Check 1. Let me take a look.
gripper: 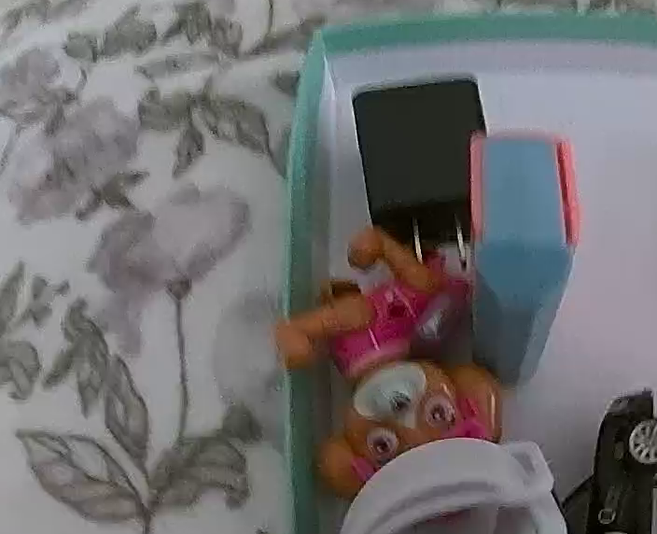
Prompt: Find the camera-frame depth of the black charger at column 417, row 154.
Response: Somewhere near 172 mm.

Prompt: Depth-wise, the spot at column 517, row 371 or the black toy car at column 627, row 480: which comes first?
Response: The black toy car at column 627, row 480 is closer to the camera.

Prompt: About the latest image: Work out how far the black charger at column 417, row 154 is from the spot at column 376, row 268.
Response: Roughly 38 mm in a straight line.

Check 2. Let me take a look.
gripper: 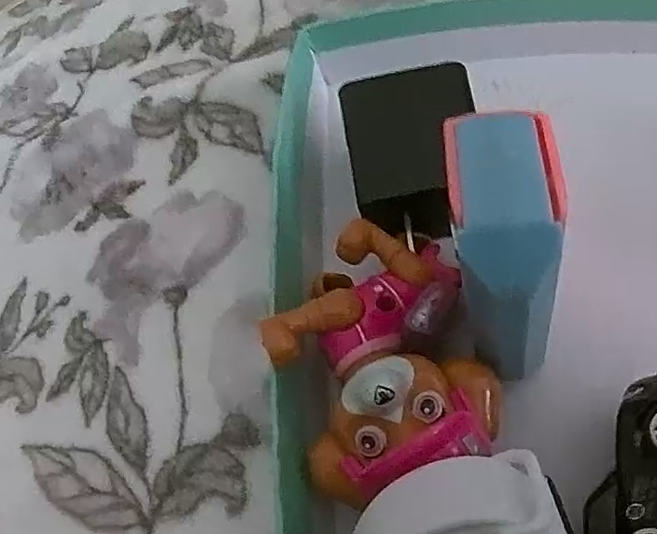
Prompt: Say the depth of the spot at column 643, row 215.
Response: 166 mm, roughly.

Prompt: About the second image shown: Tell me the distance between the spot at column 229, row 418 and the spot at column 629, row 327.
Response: It comes to 123 mm.

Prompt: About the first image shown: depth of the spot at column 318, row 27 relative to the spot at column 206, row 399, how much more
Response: I'd say 86 mm.

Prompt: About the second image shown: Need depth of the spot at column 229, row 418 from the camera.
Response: Depth: 172 mm.

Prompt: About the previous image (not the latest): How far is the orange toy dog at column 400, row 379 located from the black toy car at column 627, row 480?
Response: I'd say 59 mm.

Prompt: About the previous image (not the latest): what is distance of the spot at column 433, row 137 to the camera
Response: I'd estimate 175 mm.

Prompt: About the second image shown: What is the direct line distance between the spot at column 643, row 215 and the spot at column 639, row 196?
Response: Around 8 mm, point to point.

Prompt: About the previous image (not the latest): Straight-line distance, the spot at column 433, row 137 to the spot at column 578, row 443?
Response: The distance is about 102 mm.

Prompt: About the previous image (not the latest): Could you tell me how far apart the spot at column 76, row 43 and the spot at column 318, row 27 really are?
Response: Around 163 mm.

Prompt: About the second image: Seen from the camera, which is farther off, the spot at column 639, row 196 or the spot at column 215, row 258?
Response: The more distant is the spot at column 215, row 258.

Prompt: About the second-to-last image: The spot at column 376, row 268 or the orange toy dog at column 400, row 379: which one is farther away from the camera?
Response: I think the spot at column 376, row 268.

